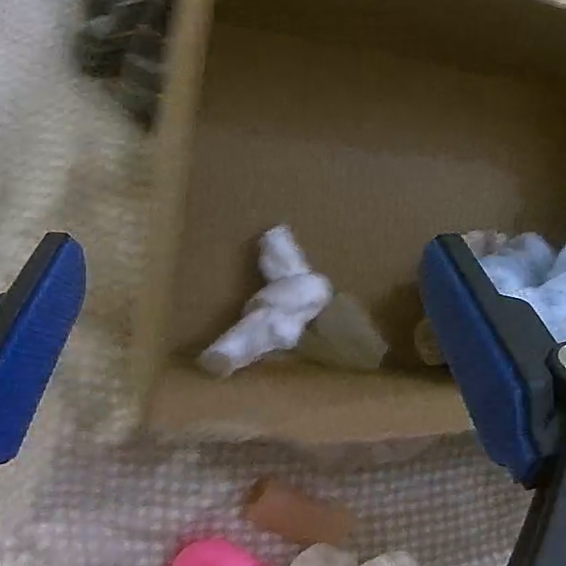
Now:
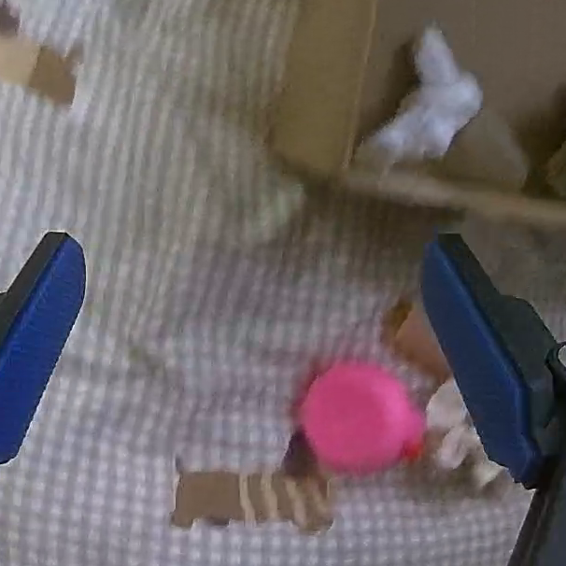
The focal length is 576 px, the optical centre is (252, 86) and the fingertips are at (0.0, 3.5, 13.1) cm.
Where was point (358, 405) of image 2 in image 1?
out of view
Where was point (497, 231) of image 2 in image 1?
[342, 427]
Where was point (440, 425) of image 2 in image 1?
out of view
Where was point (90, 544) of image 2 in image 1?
out of view
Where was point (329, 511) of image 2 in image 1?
out of view
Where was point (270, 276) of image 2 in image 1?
[126, 472]
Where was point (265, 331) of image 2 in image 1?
[128, 515]
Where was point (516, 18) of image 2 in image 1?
[372, 195]
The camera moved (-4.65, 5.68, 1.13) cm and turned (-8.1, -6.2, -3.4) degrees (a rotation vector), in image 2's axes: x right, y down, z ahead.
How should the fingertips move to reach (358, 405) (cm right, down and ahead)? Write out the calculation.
Match in image 1: out of view, so can't triangulate
Estimated depth ≈ 19.0 cm
Right of the camera ≈ 4.0 cm
Down from the camera ≈ 12.0 cm
Offset = (right, down, depth) - fingertips = (4.0, 12.0, 19.0) - (0.0, 3.5, 13.1) = (4.0, 8.5, 5.9) cm
Between the fingers? no
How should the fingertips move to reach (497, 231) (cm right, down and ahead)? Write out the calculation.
Match in image 1: (342, 427)
Lens distortion: too large to triangulate
Estimated depth ≈ 24.1 cm
Right of the camera ≈ 11.2 cm
Down from the camera ≈ 6.6 cm
Offset = (right, down, depth) - fingertips = (11.2, 6.6, 24.1) - (0.0, 3.5, 13.1) = (11.2, 3.1, 11.0) cm
Between the fingers? no
